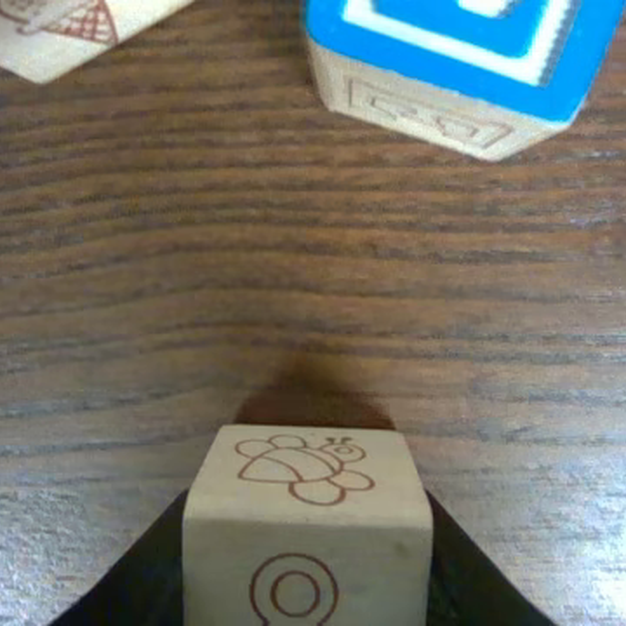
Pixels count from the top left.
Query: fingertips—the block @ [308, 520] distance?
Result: 28 millimetres
